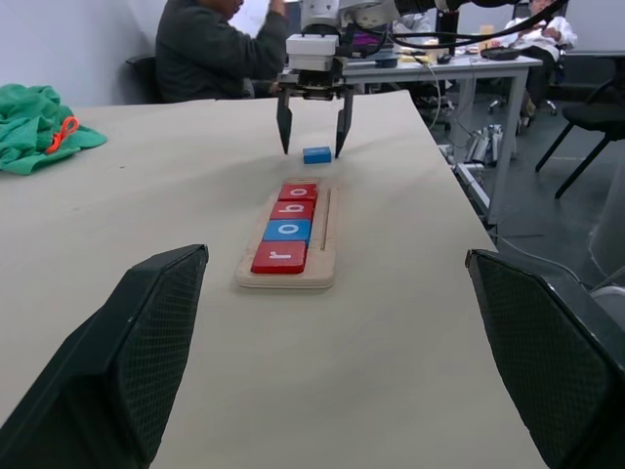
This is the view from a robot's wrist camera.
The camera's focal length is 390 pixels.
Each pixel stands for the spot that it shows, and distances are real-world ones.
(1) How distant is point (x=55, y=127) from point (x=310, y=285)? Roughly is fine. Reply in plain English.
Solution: The estimated distance from point (x=55, y=127) to point (x=310, y=285) is 49 cm.
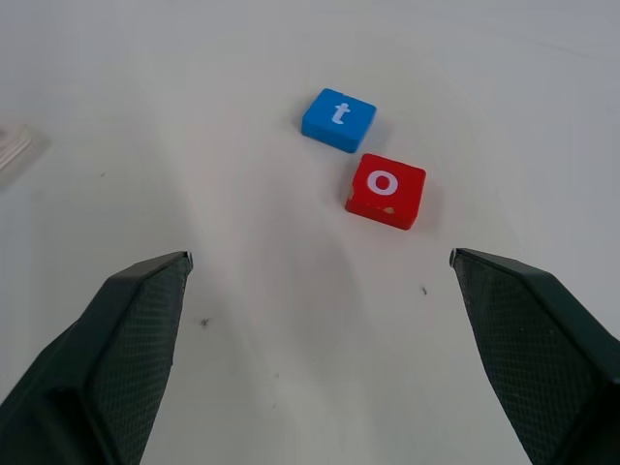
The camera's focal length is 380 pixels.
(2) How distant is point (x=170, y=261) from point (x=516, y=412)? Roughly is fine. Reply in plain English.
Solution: The estimated distance from point (x=170, y=261) to point (x=516, y=412) is 8 cm.
